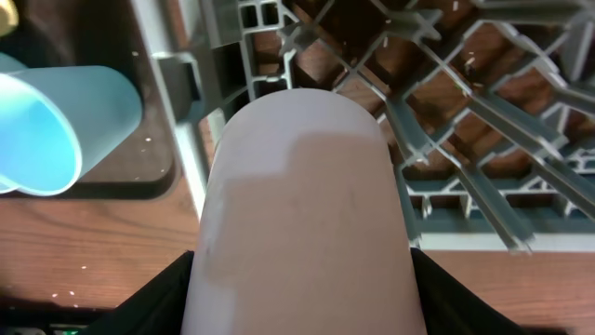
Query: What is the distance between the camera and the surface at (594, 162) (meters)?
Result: 0.202 metres
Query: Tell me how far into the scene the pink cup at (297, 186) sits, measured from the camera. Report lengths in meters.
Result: 0.078 metres
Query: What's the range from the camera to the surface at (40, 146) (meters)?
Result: 0.210 metres
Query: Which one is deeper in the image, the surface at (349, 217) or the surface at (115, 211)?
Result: the surface at (115, 211)
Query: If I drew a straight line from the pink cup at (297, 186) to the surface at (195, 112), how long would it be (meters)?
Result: 0.090 metres
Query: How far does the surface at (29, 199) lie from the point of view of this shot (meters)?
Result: 0.315 metres
